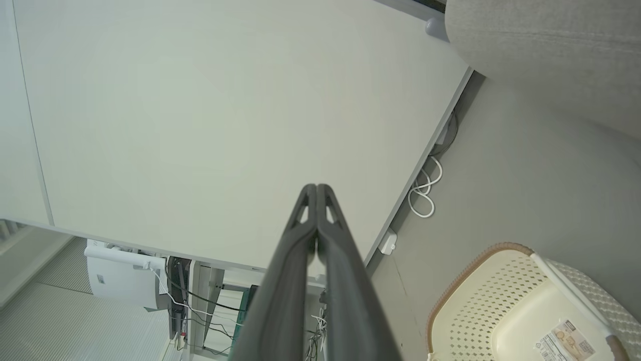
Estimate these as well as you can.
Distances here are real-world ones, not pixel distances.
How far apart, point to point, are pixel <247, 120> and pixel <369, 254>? 68.7 cm
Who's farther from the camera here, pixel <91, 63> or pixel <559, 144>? pixel <91, 63>
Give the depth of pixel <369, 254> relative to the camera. 98.5 cm
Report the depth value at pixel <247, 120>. 69.4 cm
